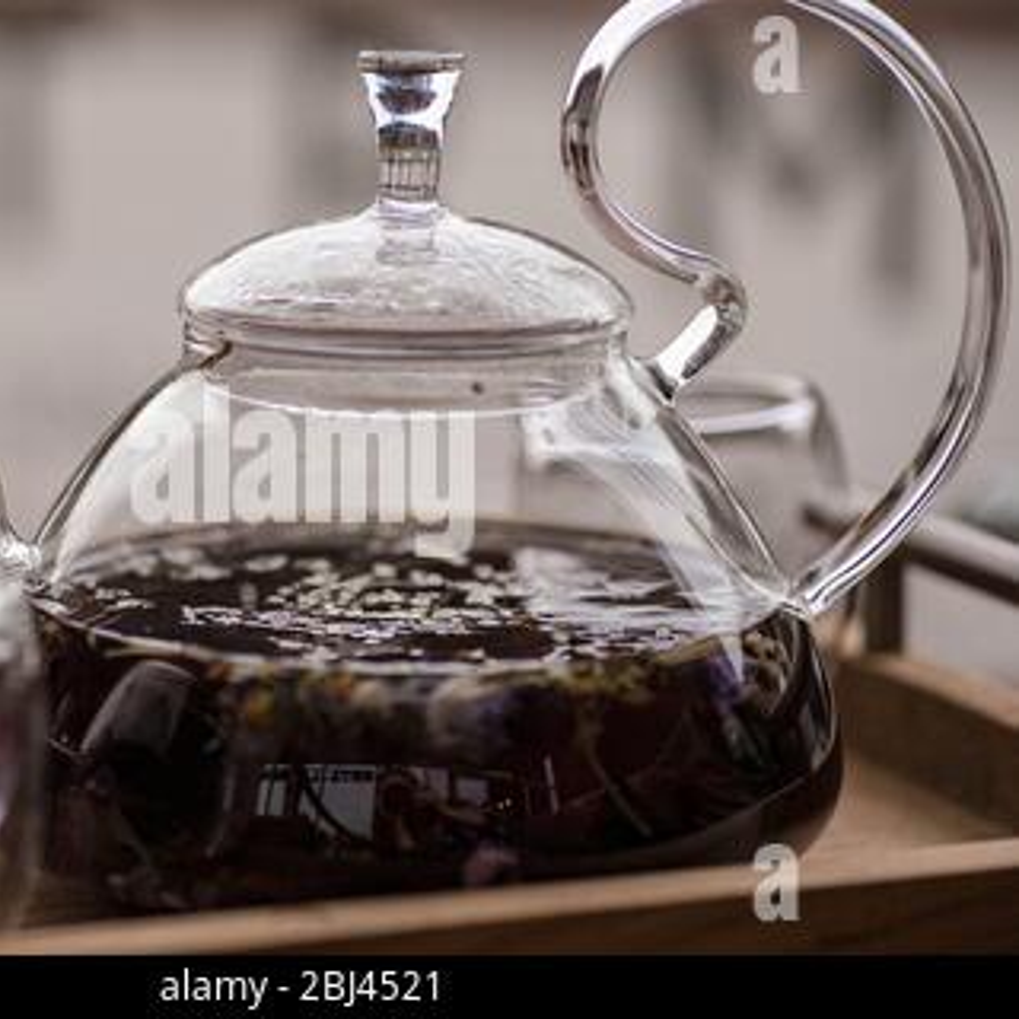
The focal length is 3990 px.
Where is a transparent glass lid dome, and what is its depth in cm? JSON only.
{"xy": [406, 256], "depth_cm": 71.3}
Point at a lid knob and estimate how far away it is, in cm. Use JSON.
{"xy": [409, 119], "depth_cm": 71.4}
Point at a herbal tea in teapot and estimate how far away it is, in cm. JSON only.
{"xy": [421, 718], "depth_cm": 65.7}
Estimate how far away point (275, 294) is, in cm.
70.7
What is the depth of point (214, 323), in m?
0.71
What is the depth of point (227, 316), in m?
0.71
